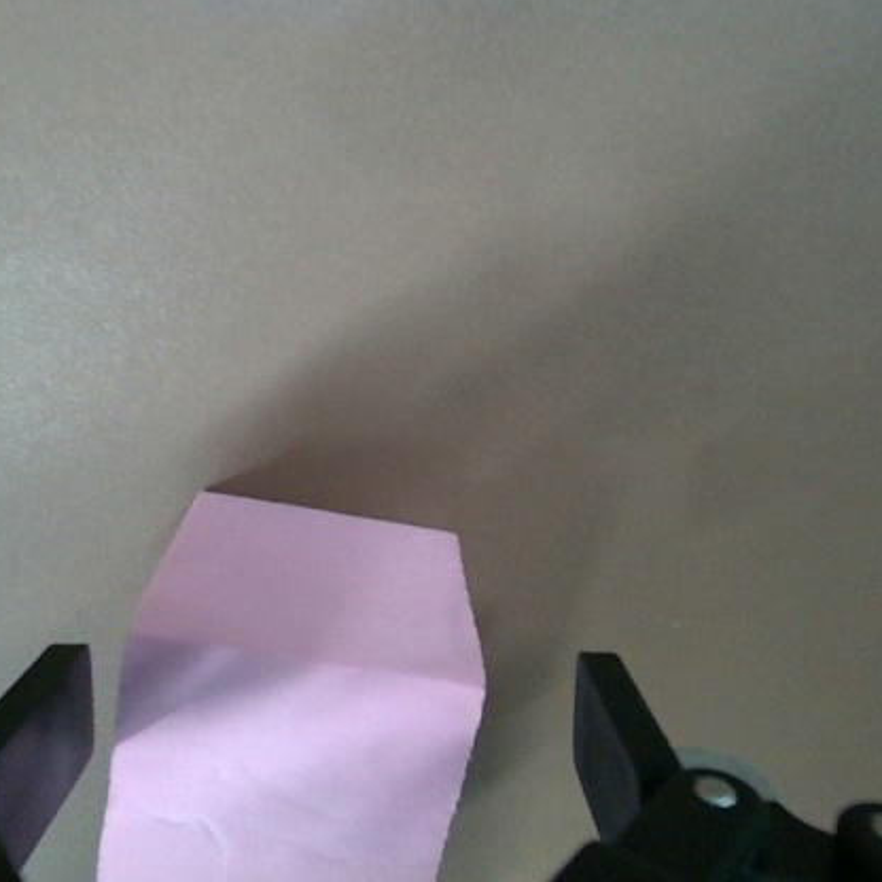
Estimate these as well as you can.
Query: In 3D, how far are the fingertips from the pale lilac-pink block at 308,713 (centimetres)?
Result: 2.7 cm.
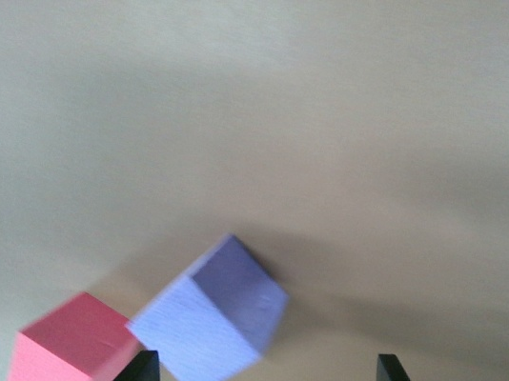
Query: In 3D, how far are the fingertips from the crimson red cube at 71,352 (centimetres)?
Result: 17.4 cm.
